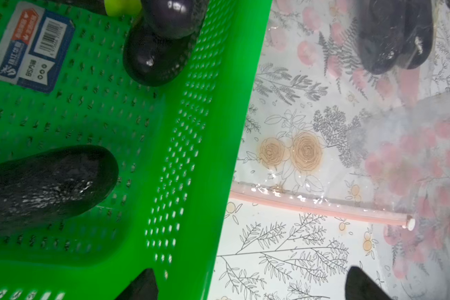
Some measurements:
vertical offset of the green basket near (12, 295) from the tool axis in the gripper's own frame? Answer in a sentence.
In the gripper frame, the vertical correction needed to align with the green basket near (12, 295) is 0.046 meters down.
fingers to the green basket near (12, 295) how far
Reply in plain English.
Straight-line range from the fingertips to the green basket: 0.145 meters.
